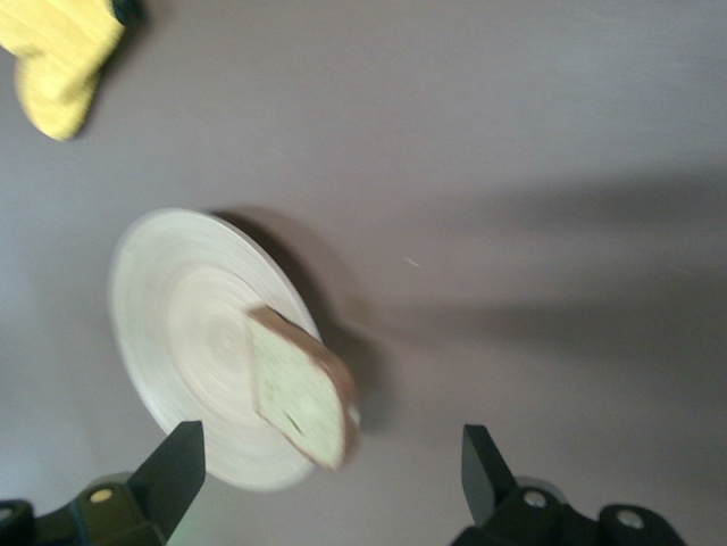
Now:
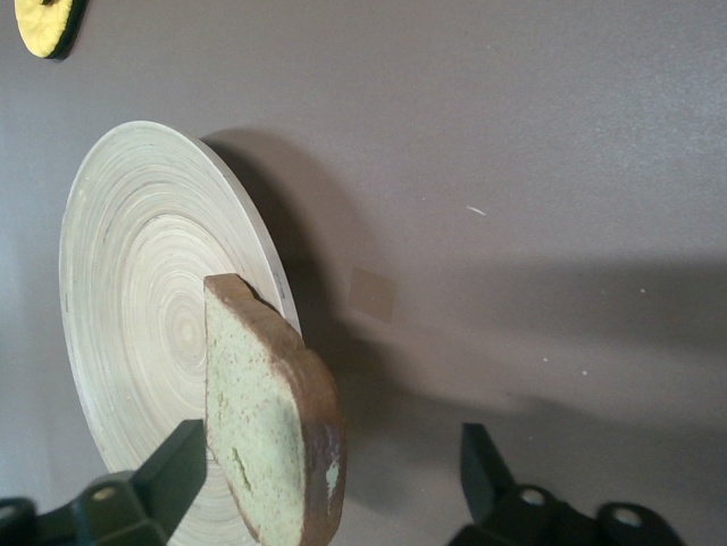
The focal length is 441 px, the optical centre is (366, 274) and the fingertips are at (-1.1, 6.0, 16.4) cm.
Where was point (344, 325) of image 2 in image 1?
[341, 329]
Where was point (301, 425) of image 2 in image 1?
[338, 395]
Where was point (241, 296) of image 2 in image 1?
[278, 323]
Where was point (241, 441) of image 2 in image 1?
[293, 409]
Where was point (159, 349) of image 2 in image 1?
[203, 357]
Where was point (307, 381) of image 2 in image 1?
[336, 371]
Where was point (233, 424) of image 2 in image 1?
[284, 400]
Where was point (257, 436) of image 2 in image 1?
[306, 404]
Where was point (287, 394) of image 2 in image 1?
[326, 379]
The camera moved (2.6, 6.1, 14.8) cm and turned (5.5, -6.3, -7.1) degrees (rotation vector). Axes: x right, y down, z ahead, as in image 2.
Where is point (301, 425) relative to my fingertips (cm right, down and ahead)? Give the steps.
Match in image 1: (338, 395)
Lens distortion: small
With the camera's turn undone = (338, 395) rotated by (-5.5, 6.3, 7.1) degrees = (368, 440)
Parallax in x = 368 - 301 = 67 px
Pixels from centre = 368 - 366 = 2 px
Depth = (focal length × move right - pixels from centre × move ahead) / parallax = (441 × 2.6 - 2 × 14.8) / 67 = (1146.6 - 29.6) / 67 = 1117 / 67 = 16.7 cm
Right of the camera = (x - centre x) × depth / focal length = (301 - 366) × 16.7 / 441 = -2.5 cm
Down from the camera = (y - centre y) × depth / focal length = (425 - 274) × 16.7 / 441 = 5.7 cm
Offset = (right, down, depth) - fingertips = (-2.5, 5.7, 16.7) - (-1.1, 6.0, 16.4) = (-1.4, -0.3, 0.3) cm
Would the fingertips close on that exact spot? yes
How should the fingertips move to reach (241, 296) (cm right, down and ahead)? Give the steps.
Match in image 1: (278, 323)
Lens distortion: small
With the camera's turn undone = (278, 323) rotated by (-5.5, 6.3, 7.1) degrees = (319, 357)
Parallax in x = 319 - 241 = 78 px
Pixels from centre = 319 - 366 = -47 px
Depth = (focal length × move right - pixels from centre × move ahead) / parallax = (441 × 2.6 - (-47) × 14.8) / 78 = (1146.6 - (-695.6)) / 78 = 1842.2 / 78 = 23.6 cm
Right of the camera = (x - centre x) × depth / focal length = (241 - 366) × 23.6 / 441 = -6.7 cm
Down from the camera = (y - centre y) × depth / focal length = (296 - 274) × 23.6 / 441 = 1.2 cm
Offset = (right, down, depth) - fingertips = (-6.7, 1.2, 23.6) - (-1.1, 6.0, 16.4) = (-5.6, -4.8, 7.2) cm
Would the fingertips close on that exact spot? no
